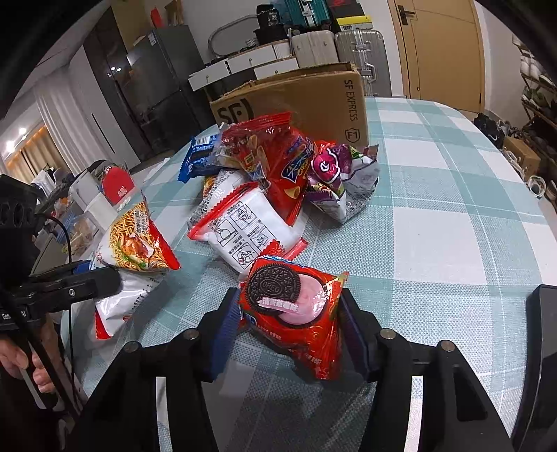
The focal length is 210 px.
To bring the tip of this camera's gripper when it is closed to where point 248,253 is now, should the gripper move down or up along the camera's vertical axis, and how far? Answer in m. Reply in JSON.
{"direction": "up", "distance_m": 0.028}

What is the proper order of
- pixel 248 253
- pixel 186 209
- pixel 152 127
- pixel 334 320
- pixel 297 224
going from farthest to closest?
pixel 152 127, pixel 186 209, pixel 297 224, pixel 248 253, pixel 334 320

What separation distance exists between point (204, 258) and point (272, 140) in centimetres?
13.4

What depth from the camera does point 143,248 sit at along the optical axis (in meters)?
0.132

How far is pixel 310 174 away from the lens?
18.3 centimetres

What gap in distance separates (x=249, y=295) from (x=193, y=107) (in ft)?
8.631

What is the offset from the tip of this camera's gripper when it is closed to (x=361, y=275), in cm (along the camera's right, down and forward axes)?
(5.4, -1.1, 2.3)

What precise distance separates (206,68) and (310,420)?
2486 millimetres

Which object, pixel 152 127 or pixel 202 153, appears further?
pixel 152 127

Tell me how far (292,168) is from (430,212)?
0.449ft

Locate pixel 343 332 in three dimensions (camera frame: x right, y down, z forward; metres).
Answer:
(0.028, 0.045, 0.097)

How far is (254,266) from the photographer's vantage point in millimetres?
129

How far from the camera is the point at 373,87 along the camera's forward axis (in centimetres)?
143.9

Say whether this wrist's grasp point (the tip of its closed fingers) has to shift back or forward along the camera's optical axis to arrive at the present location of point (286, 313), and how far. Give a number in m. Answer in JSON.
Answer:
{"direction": "back", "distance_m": 0.022}

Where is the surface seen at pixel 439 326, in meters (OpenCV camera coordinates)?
(0.102, 0.057, 0.109)

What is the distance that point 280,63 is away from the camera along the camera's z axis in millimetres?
1435

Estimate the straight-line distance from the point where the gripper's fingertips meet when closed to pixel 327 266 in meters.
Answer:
0.050

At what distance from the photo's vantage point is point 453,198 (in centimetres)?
17.3

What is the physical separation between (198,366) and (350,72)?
29.3cm

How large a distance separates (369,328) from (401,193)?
168 millimetres

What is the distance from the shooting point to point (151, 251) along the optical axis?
134mm

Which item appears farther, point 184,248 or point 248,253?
point 184,248

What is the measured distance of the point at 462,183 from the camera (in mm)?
181

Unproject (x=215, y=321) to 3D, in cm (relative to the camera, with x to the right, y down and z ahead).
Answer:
(-3.1, 3.5, 8.5)

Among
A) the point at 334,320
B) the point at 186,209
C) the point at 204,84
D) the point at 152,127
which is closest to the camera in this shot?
the point at 334,320

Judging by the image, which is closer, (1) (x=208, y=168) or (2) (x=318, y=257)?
(2) (x=318, y=257)

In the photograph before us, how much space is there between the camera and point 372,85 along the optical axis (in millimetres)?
1424
